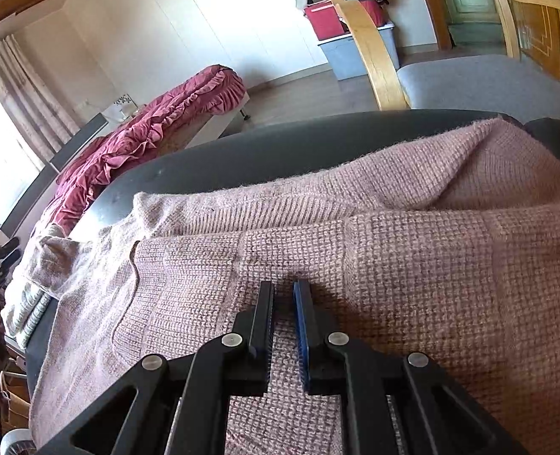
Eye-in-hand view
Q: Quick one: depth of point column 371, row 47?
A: About 24.1cm
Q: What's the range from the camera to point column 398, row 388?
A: About 6.2cm
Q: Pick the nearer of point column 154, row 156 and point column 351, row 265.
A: Point column 351, row 265
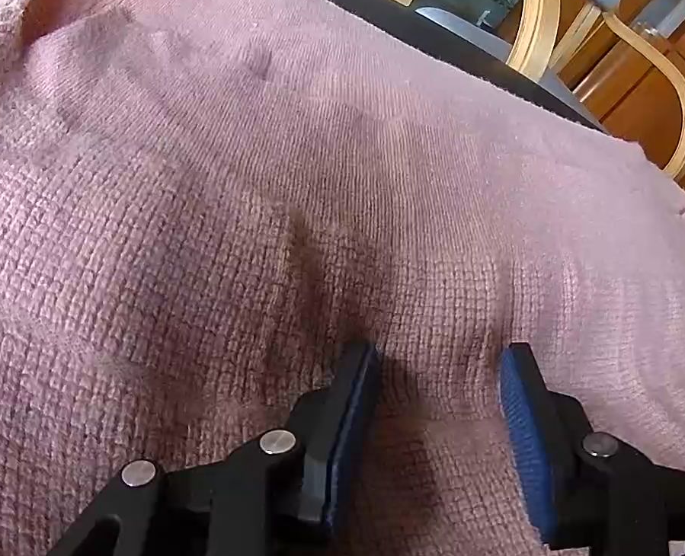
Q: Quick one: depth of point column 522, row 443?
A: About 8.8cm
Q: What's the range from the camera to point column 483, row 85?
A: About 22.6cm
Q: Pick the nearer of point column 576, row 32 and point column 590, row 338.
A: Point column 590, row 338
